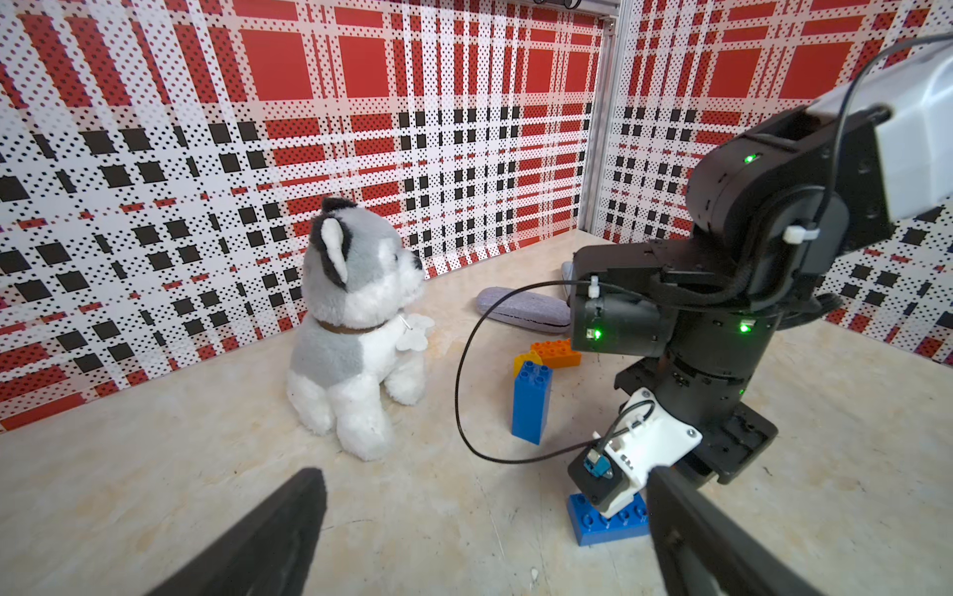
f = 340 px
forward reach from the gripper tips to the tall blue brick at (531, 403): 19 centimeters
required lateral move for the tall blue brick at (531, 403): right
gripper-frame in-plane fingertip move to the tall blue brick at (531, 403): right 5 centimeters; down 16 centimeters
